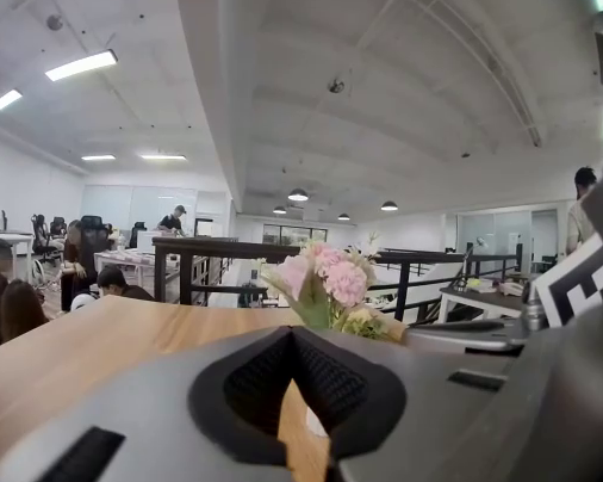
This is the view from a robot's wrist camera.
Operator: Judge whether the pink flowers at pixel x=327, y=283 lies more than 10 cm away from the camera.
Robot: yep
